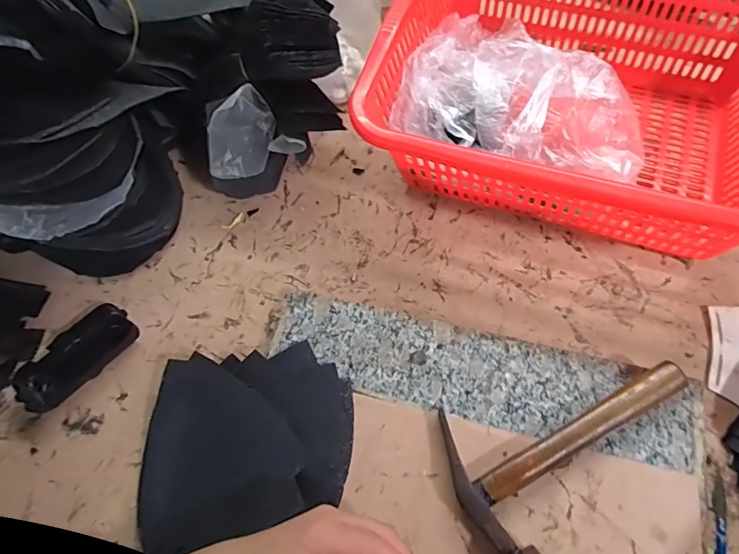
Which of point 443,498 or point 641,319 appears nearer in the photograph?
point 443,498

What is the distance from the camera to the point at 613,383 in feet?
1.334

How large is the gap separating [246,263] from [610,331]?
39.0 centimetres

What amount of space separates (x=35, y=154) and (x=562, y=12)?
1.920 feet

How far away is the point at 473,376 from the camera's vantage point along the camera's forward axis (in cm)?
42.9

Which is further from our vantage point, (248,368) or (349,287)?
(349,287)

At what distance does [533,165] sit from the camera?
14.98 inches

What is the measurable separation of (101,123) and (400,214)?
11.83 inches

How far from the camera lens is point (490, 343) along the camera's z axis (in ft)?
1.445

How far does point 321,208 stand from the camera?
0.556 m

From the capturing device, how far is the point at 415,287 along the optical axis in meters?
0.497

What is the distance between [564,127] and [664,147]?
16.5cm

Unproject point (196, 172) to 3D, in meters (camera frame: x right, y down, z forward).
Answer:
(-0.212, -0.130, 0.611)

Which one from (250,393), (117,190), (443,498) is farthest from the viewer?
(117,190)

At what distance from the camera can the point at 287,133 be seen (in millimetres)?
502

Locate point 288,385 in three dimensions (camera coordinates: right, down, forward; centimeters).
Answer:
(-7.2, 9.9, 44.3)

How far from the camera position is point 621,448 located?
38.4cm

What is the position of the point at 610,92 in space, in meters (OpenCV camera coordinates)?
(0.245, -0.187, 0.453)

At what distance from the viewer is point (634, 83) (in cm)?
56.2

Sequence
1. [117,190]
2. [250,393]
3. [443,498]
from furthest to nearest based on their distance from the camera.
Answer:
1. [117,190]
2. [250,393]
3. [443,498]

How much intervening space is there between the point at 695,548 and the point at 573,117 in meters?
0.390

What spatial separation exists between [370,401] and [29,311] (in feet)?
1.234

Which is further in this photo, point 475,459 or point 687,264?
point 687,264
